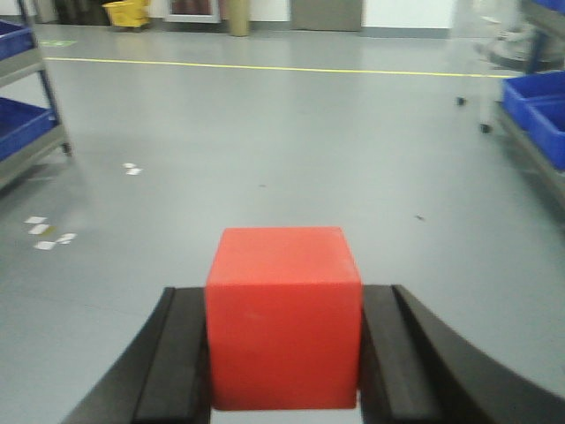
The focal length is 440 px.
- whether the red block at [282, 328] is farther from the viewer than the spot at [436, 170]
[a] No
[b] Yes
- [a]
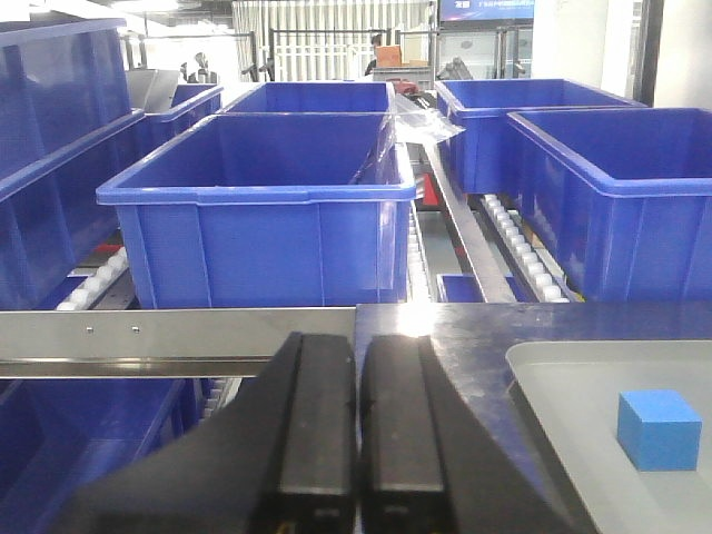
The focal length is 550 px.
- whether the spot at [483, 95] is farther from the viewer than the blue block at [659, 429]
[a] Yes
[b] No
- [a]
